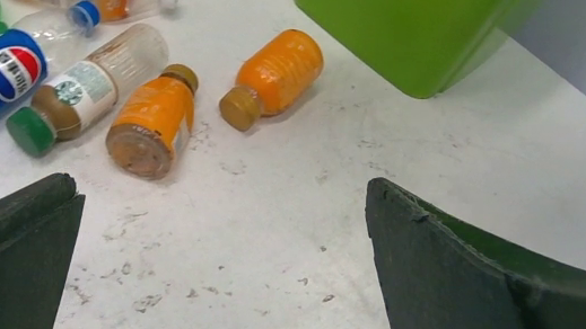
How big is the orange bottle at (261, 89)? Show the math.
Physical size ~ 12.3 cm
Opposite edges: (229, 122), (312, 39)
Size in pixels = sqrt((312 - 229)**2 + (122 - 39)**2) = 117 px
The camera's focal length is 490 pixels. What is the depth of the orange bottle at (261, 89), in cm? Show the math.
Depth = focal length * physical size / size in pixels = 490 * 12.3 / 117 = 51.5 cm
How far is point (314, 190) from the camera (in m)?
0.469
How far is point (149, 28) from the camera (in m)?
0.495
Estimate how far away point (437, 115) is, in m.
0.572
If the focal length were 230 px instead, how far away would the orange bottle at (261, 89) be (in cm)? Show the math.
Depth = focal length * physical size / size in pixels = 230 * 12.3 / 117 = 24.2 cm
